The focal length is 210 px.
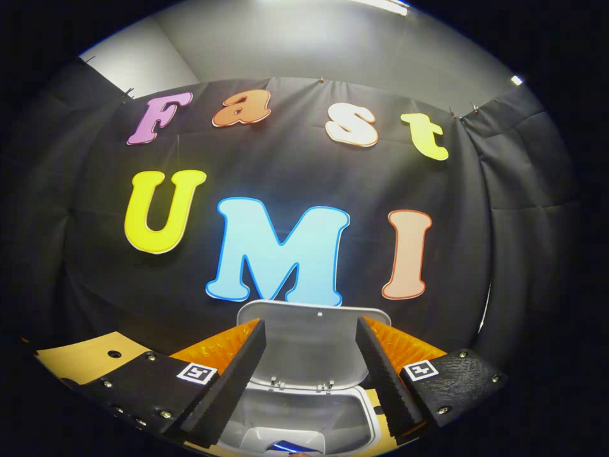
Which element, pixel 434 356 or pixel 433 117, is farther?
pixel 433 117

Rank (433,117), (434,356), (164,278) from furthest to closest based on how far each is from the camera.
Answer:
1. (433,117)
2. (164,278)
3. (434,356)

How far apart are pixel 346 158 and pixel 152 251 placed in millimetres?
640

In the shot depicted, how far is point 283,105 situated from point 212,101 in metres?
0.28

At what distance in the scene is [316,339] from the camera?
209 millimetres

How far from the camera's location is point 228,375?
6.7cm

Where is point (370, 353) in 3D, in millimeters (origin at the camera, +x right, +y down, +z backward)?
(41, 90, -101)

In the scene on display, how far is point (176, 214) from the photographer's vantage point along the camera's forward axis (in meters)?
0.48

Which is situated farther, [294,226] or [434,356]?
[294,226]

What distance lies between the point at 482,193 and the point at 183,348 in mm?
1217

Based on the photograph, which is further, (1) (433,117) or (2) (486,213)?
(1) (433,117)

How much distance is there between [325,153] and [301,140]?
0.281 feet

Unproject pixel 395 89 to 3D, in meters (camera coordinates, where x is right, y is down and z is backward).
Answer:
(0.400, -0.716, -0.639)

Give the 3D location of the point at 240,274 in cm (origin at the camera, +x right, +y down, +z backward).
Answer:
(-15.5, 12.6, -46.4)

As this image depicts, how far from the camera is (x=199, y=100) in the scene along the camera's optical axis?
1.821ft

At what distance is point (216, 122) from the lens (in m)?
0.55

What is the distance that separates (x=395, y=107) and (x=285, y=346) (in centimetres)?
89.4

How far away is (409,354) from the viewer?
8.1cm

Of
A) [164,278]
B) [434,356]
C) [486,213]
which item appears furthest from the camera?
[486,213]

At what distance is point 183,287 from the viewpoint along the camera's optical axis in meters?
0.46

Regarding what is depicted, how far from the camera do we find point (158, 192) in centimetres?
49.2

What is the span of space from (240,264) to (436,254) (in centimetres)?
55.9

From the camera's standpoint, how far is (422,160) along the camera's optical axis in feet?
1.85
